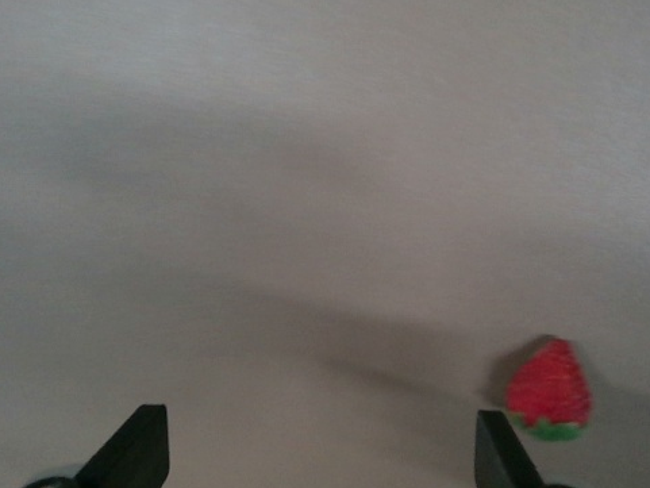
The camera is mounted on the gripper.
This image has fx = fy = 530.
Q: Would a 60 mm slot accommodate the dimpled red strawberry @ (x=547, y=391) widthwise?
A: Yes
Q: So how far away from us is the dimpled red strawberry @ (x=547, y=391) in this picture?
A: Approx. 19.5 cm
